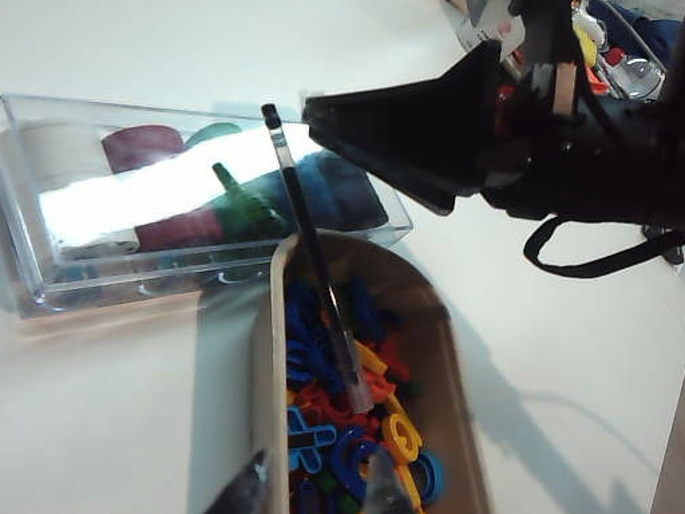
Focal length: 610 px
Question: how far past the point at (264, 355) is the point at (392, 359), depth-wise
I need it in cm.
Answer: 4.7cm

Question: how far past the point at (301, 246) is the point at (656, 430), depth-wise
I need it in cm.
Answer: 22.4cm

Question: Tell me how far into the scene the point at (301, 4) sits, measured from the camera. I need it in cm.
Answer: 50.3cm

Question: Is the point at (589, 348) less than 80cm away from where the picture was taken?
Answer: yes

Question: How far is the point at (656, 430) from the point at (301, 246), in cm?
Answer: 39.4cm

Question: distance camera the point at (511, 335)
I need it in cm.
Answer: 44.7cm

